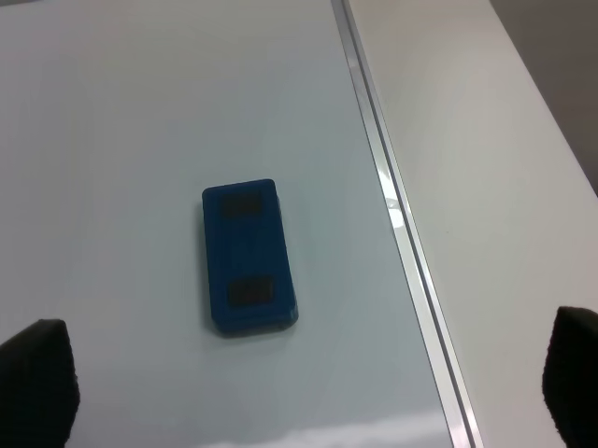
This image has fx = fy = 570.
Work out how far the spot at pixel (524, 134) is from the camera's viewpoint. I need it in centimeters. Return JSON.
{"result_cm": 48.3}
Point to an eraser. Return JSON.
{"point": [249, 256]}
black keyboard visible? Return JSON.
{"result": false}
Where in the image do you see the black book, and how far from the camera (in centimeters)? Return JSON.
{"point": null, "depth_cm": null}
Check which of the spot at pixel (327, 181) and the spot at pixel (144, 27) is farther from the camera. Return JSON.
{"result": "spot at pixel (144, 27)"}
